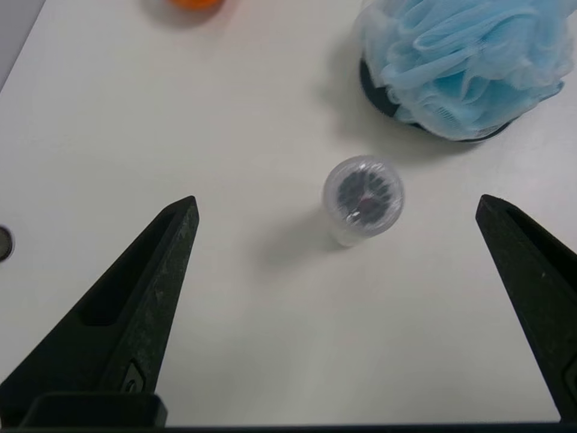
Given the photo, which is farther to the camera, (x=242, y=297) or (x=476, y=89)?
(x=242, y=297)

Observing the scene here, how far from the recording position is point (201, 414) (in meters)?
0.337

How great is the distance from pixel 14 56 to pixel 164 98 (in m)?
0.169

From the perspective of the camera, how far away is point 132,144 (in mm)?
371

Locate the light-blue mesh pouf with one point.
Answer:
[467,64]

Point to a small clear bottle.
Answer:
(363,199)

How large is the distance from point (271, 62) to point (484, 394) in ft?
1.106

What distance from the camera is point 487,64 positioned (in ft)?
0.713

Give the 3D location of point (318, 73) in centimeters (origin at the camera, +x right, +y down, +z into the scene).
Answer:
(2.8, -12.9, 34.8)

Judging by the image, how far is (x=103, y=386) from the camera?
0.072 m

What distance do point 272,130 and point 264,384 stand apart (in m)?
0.221

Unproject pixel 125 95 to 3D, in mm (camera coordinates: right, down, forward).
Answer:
(-156, -115, 377)

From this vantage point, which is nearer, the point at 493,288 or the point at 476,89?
the point at 476,89

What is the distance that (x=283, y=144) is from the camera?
13.66 inches

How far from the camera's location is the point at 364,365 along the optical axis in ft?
1.043

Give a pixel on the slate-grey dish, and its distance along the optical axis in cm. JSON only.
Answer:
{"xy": [380, 102], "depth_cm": 32.0}

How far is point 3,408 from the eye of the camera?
7.0 cm

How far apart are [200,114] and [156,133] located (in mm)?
46

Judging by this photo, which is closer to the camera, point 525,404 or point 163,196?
point 525,404

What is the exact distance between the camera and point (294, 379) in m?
0.326
